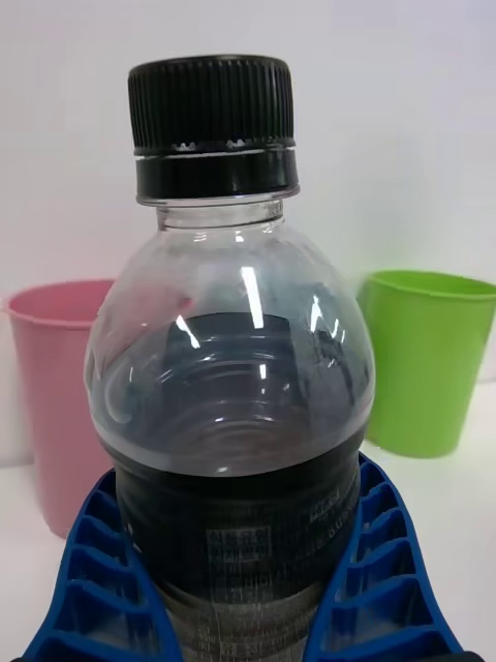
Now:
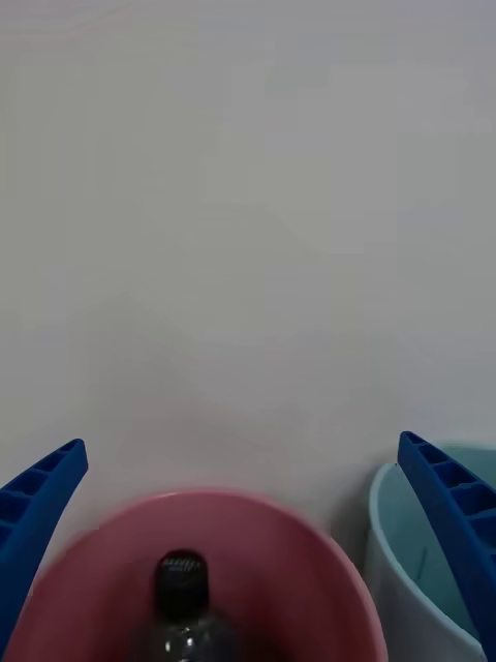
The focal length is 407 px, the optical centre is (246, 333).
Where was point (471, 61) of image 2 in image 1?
[247, 50]
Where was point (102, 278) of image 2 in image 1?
[59, 145]
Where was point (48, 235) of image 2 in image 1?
[29, 118]
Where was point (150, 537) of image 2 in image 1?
[85, 303]
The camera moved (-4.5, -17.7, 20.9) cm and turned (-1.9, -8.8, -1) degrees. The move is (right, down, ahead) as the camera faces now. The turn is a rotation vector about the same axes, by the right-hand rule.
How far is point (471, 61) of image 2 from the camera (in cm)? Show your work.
Same point in image 1: (247, 50)
Lens distortion: small
Without the rotation = (247, 50) rotated by (1.9, 8.8, 1) degrees = (316, 26)
Disparity in x = 316 - 471 = -155 px
Pixels from centre = 316 - 246 = 70 px
Depth = (focal length × move right - pixels from centre × move ahead) / disparity = (407 × (-4.5) - 70 × 20.9) / (-155) = (-1831.5 - 1463) / (-155) = -3294.5 / (-155) = 21.3 cm
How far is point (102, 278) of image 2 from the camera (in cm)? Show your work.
Same point in image 1: (59, 145)
Lens distortion: small
Without the rotation = (59, 145) rotated by (1.9, 8.8, 1) degrees = (131, 137)
Disparity in y = 137 - 278 = -141 px
Pixels from centre = 137 - 333 = -196 px
Depth = (focal length × move down - pixels from centre × move ahead) / disparity = (407 × (-17.7) - (-196) × 20.9) / (-141) = (-7203.9 - (-4096.4)) / (-141) = -3107.5 / (-141) = 22.0 cm
